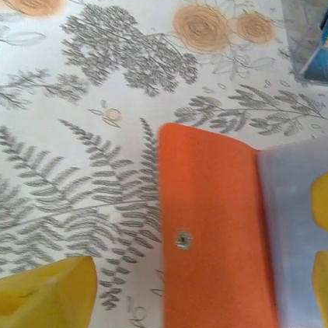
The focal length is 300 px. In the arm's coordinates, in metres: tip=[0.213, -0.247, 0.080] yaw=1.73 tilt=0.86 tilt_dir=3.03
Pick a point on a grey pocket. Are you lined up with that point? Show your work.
Grey pocket: pixel (288, 227)
Spot straight below the gripper: (174, 270)
Gap right in the picture ≈ 0.059 m
Gap up in the picture ≈ 0.021 m
Picture right, in the arm's axes = (cos(yaw), sin(yaw)) = (cos(1.73), sin(1.73)) = (-0.159, 0.987)
Picture up, in the arm's axes = (-sin(yaw), cos(yaw)) = (-0.987, -0.159)
Move = gap right × picture right + gap up × picture up = 0.059 × (-0.159, 0.987) + 0.021 × (-0.987, -0.159) = (-0.030, 0.055) m
Goal = tip + move = (0.213, -0.247) + (-0.030, 0.055) = (0.183, -0.192) m
Length of the move = √((-0.030)² + 0.055²) = 0.063 m
Lined up (within 0.02 m)? 0.063 ≥ 0.02, so no
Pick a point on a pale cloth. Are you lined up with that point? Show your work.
Pale cloth: pixel (63, 165)
Spot straight below the gripper: (174, 270)
Gap right in the picture ≈ -0.054 m
Gap up in the picture ≈ 0.052 m
Picture right, in the arm's axes = (cos(yaw), sin(yaw)) = (cos(1.73), sin(1.73)) = (-0.159, 0.987)
Picture up, in the arm's axes = (-sin(yaw), cos(yaw)) = (-0.987, -0.159)
Move = gap right × picture right + gap up × picture up = -0.054 × (-0.159, 0.987) + 0.052 × (-0.987, -0.159) = (-0.043, -0.062) m
Goal = tip + move = (0.213, -0.247) + (-0.043, -0.062) = (0.170, -0.309) m
Length of the move = √((-0.043)² + (-0.062)²) = 0.075 m
Lined up (within 0.02 m)? 0.075 ≥ 0.02, so no
